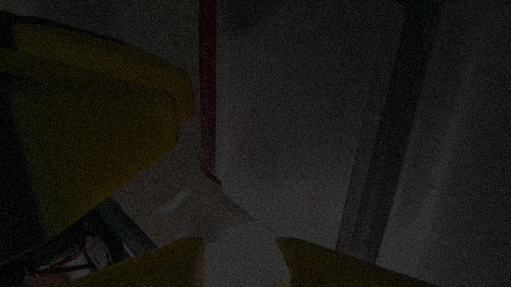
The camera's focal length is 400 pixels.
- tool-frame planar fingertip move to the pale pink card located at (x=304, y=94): Right by 0.018 m, then up by 0.026 m
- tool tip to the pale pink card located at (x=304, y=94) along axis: 0.034 m
